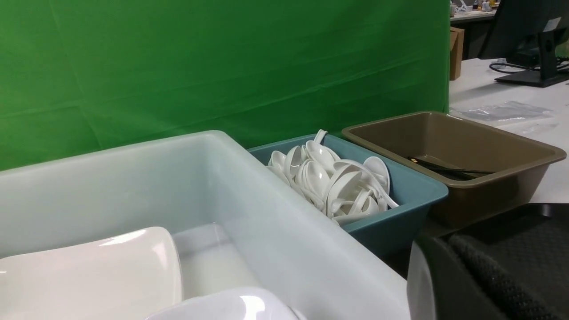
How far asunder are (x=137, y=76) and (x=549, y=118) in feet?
3.297

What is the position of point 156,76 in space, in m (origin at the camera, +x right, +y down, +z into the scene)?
(-0.188, -0.129, 0.585)

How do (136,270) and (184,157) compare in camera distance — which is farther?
(184,157)

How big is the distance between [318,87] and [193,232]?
33.2 centimetres

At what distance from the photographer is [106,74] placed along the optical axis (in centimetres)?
55.2

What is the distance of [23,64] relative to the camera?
1.647 ft

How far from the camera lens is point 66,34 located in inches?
20.26

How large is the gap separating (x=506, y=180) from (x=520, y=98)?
84.0 cm

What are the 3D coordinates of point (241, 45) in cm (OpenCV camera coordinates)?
(-7.0, -18.7, 63.0)

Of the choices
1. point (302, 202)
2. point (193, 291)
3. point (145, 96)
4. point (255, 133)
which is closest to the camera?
point (302, 202)

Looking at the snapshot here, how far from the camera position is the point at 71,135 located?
0.555m

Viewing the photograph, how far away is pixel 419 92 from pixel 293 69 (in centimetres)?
31.0

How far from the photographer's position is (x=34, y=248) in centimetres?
53.6

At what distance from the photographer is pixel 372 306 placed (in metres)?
0.279

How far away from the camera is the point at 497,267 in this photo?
0.097 meters

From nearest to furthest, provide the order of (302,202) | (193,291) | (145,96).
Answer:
1. (302,202)
2. (193,291)
3. (145,96)

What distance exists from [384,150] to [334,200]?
0.177 meters

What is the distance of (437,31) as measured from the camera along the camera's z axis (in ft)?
2.660

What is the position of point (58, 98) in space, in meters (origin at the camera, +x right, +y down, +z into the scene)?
(-0.301, -0.088, 0.533)

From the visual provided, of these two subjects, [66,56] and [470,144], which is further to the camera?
[470,144]

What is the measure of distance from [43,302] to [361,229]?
37.8 centimetres

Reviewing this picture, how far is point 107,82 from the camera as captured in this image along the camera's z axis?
0.557 m
